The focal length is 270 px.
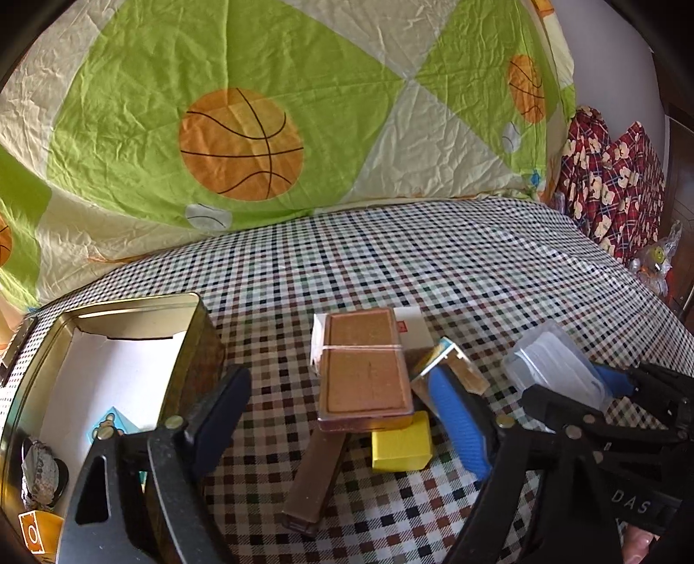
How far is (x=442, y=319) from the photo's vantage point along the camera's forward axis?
0.209m

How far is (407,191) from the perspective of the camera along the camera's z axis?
15.31 inches

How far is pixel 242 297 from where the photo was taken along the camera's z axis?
0.245 meters

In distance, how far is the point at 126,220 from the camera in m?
0.275

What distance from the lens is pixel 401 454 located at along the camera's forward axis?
0.103m

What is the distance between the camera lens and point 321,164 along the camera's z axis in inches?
12.55

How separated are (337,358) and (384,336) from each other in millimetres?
28

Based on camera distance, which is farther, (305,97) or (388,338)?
(305,97)

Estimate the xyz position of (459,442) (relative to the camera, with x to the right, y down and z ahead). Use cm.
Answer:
(4.0, 4.9, 7.3)

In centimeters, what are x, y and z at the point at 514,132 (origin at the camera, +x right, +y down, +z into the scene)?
(34.0, -32.0, 35.8)

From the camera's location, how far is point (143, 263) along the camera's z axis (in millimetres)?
316

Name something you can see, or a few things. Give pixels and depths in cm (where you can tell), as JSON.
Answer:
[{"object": "orange block", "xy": [39, 531]}, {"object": "long brown bar", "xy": [314, 477], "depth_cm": 10.0}, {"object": "copper-coloured flat case", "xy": [364, 372], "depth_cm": 12.1}, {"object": "white carton", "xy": [407, 327], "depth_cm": 16.9}, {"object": "yellow block", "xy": [401, 447], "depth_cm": 10.5}, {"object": "open gold tin", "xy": [198, 334], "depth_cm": 15.0}]

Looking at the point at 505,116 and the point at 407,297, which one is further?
the point at 505,116

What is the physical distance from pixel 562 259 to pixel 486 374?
26.1 centimetres

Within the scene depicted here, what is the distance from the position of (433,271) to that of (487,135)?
325mm

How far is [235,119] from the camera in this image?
245 millimetres

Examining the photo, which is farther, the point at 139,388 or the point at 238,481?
the point at 139,388

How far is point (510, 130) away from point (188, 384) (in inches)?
23.62
